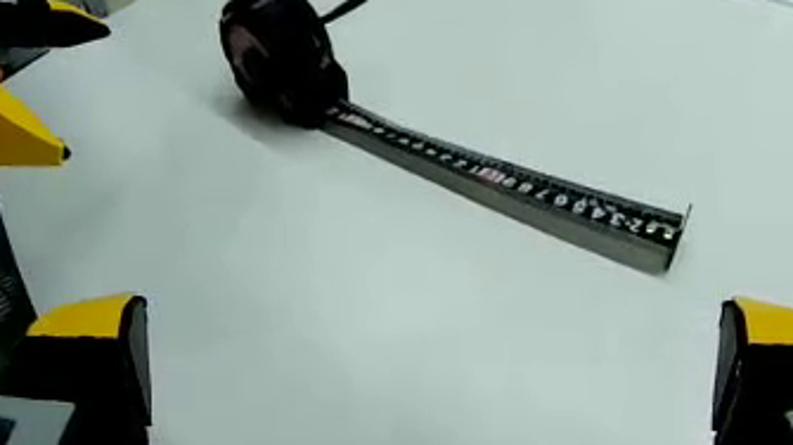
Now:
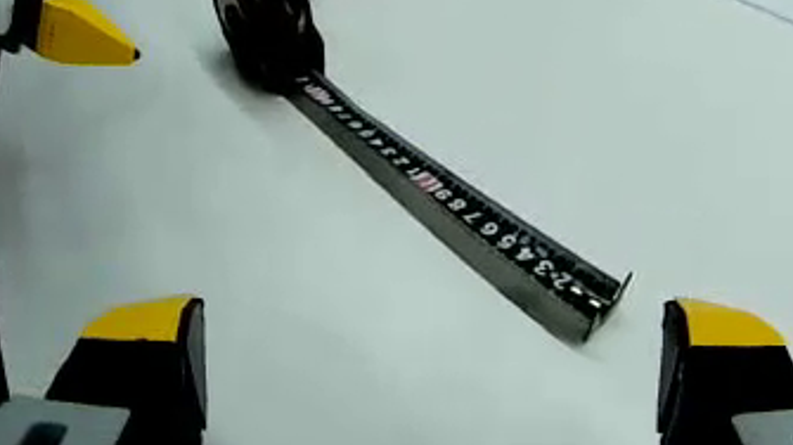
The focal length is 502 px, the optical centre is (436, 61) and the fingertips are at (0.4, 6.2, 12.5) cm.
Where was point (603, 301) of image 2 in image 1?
[673, 231]
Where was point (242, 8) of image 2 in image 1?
[266, 48]
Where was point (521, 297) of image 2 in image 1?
[600, 247]
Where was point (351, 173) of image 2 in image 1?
[413, 185]
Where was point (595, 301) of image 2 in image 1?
[667, 234]
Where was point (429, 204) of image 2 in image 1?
[498, 194]
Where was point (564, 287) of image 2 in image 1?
[639, 230]
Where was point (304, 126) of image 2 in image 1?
[349, 152]
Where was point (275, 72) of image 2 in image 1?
[303, 107]
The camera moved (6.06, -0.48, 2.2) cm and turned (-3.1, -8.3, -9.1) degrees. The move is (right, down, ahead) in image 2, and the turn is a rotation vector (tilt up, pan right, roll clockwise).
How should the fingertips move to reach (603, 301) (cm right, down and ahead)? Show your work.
Same point in image 1: (673, 231)
Lens distortion: too large to triangulate
Estimated depth ~ 16.7 cm
Right of the camera ~ 6.3 cm
Down from the camera ~ 9.1 cm
From the fingertips = (right, down, depth) - fingertips = (6.3, 9.1, 16.7) - (0.4, 6.2, 12.5) = (5.9, 2.9, 4.2) cm
Is that point where the fingertips would close? no
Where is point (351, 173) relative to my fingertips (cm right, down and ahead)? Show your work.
Same point in image 1: (413, 185)
Lens distortion: small
With the camera's turn undone = (413, 185) rotated by (3.1, 8.3, 9.1) degrees = (468, 157)
Disparity in x = 468 - 351 = 117 px
Pixels from centre = 468 - 436 = 32 px
Depth = (focal length * move right - pixels from centre * move ahead) / disparity = (502 * 6.06 - 32 * 2.2) / 117 = (3042.12 - 70.4) / 117 = 2971.72 / 117 = 25.4 cm
Right of the camera ~ -4.4 cm
Down from the camera ~ 5.9 cm
From the fingertips = (right, down, depth) - fingertips = (-4.4, 5.9, 25.4) - (0.4, 6.2, 12.5) = (-4.8, -0.3, 12.9) cm
Is that point where the fingertips would close? no
